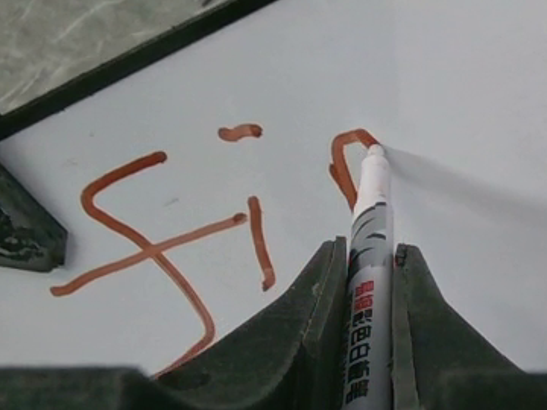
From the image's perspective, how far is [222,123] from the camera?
7.11 inches

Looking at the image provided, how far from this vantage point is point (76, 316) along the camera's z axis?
0.697 feet

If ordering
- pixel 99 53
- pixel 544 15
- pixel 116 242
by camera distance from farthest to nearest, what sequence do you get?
pixel 99 53 > pixel 116 242 > pixel 544 15

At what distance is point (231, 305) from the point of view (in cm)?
20.7

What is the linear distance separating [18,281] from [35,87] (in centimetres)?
29.3

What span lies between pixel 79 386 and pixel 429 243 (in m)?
0.16

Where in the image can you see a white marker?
(366, 271)

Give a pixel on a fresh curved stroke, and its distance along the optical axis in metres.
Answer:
(338, 152), 0.181 metres

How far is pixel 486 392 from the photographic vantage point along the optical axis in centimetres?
3.3

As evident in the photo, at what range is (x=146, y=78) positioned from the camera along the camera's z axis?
177mm

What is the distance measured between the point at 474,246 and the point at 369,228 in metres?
0.06

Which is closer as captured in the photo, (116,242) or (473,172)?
(473,172)

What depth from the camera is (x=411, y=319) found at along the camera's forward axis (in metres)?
0.10

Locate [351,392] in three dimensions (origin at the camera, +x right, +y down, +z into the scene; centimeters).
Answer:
(1.2, 2.8, 9.9)

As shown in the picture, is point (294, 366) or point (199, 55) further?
point (199, 55)

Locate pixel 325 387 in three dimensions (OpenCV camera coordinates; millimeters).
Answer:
(8, 26, 96)

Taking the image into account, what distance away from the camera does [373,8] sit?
6.40 inches

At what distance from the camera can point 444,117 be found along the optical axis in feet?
0.57

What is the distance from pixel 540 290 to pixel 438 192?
4.8cm
